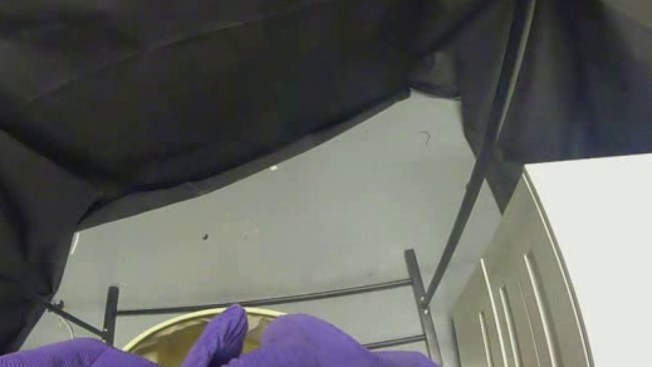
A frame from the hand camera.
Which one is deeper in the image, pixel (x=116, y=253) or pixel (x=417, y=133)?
pixel (x=417, y=133)
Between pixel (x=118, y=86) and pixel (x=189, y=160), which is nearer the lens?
pixel (x=118, y=86)
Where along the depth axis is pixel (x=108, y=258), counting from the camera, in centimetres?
100.8 centimeters
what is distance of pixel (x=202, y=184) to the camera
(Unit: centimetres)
117.2 centimeters
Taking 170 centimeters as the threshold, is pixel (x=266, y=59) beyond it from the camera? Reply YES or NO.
NO
